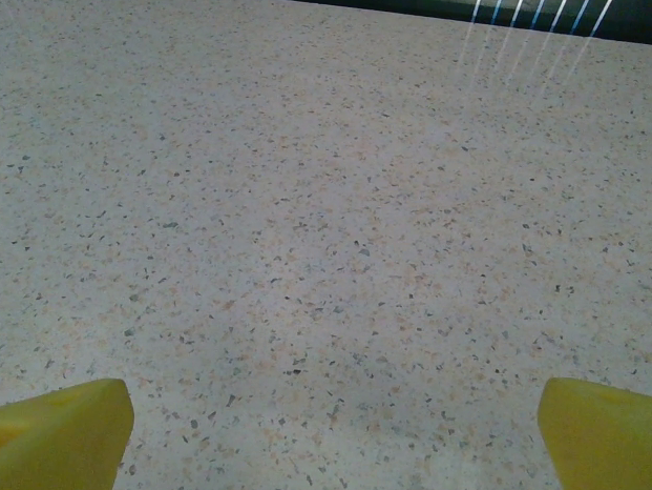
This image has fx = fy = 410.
How much distance separates the camera from the surface at column 540, row 111 in inches? -> About 11in.
Is the surface at column 474, row 149 nearer to the point the photo was taken from than the surface at column 316, row 273? (Y/N) -> N.
Estimate depth: the surface at column 245, row 155. (in inches) -> About 10in.
Is it the surface at column 400, row 191 or the surface at column 83, row 352 that's closer to the camera? -> The surface at column 83, row 352.
How far does the camera sit from the surface at column 532, row 368 in inches? -> About 7in.
Report the point-to-point distance between the surface at column 245, row 155 and the surface at column 532, row 368. (in inches) -> About 7in.
The surface at column 400, row 191 is how far from the surface at column 540, row 111 in inches? -> About 5in.
